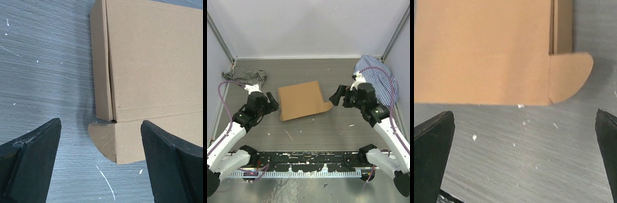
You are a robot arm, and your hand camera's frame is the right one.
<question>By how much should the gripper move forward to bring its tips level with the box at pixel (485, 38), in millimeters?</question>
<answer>179</answer>
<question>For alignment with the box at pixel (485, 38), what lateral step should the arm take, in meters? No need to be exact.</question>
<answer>left 0.05</answer>
